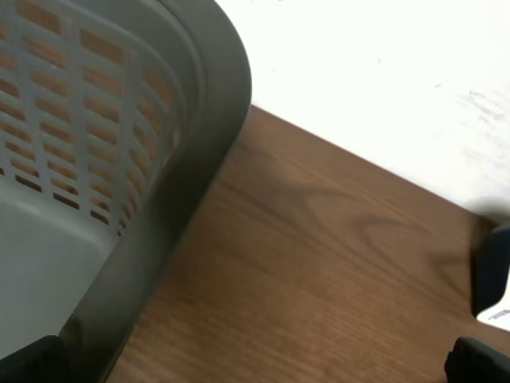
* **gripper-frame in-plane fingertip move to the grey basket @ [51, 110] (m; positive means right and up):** -0.130, 0.024
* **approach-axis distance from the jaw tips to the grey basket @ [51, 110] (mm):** 191
